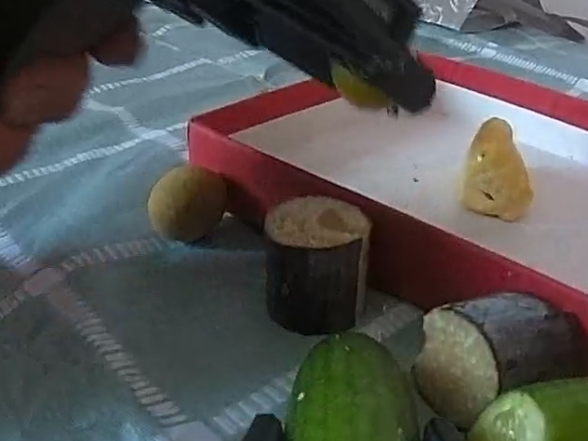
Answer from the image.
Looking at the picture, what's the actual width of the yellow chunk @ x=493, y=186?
2.8 centimeters
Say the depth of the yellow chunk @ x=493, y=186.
29.0 centimeters
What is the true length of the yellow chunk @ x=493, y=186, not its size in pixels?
4.1 centimeters
